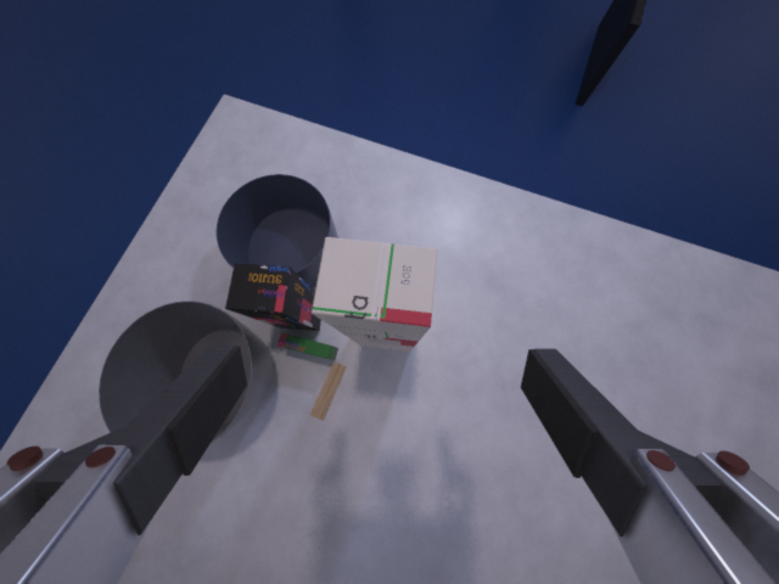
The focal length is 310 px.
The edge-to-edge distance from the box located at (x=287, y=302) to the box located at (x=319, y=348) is 10 mm.
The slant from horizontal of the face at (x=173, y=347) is 79°.
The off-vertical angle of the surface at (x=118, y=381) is 8°.
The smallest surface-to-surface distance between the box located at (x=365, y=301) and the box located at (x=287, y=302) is 60 mm.
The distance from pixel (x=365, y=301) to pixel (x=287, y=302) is 152 mm.
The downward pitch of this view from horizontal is 76°.
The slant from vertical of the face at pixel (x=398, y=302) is 90°.
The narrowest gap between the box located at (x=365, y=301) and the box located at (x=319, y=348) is 31 mm.
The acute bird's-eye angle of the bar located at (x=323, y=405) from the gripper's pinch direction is 68°.
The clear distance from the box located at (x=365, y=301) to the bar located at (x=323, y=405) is 34 mm.
